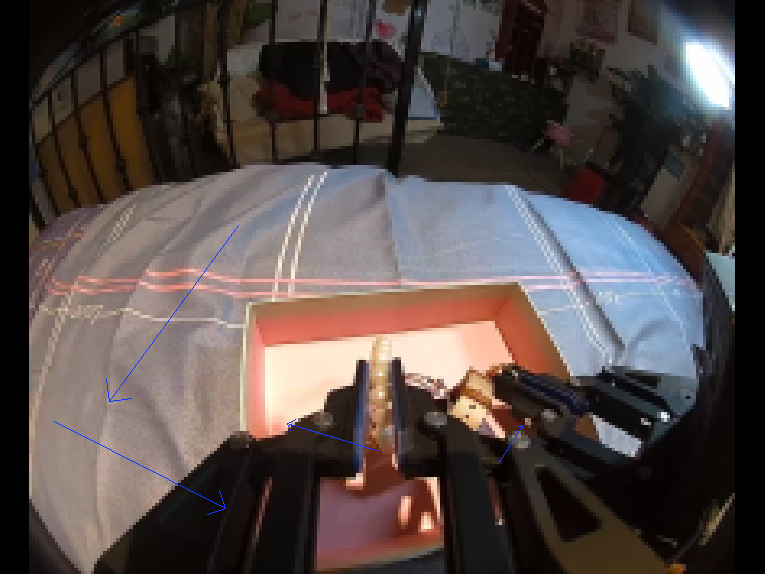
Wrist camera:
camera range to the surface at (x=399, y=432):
74 millimetres
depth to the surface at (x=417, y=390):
97 millimetres
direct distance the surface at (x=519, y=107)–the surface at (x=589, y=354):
2733 millimetres
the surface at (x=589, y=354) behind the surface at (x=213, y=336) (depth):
33 millimetres
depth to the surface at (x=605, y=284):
268 millimetres
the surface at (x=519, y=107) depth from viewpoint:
1861 millimetres
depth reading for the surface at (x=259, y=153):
928 millimetres
